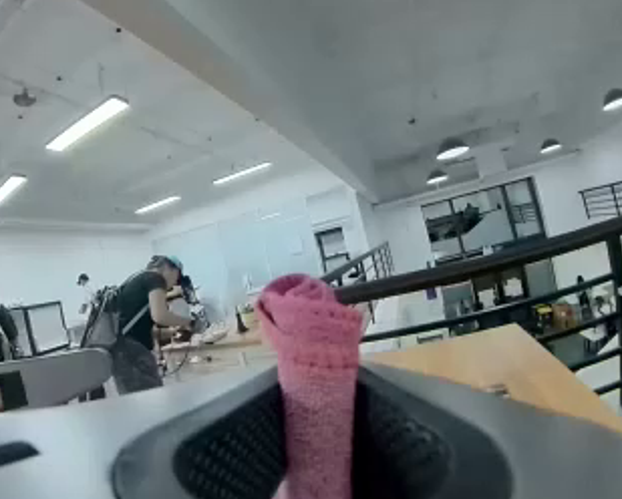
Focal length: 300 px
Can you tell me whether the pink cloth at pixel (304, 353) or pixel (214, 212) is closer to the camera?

the pink cloth at pixel (304, 353)

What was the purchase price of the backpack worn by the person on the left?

The photo cannot show that.

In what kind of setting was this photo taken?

An indoor workshop or office space.

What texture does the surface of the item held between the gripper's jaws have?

A fuzzy, terry-like texture.

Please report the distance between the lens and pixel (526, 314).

about 5.77 m

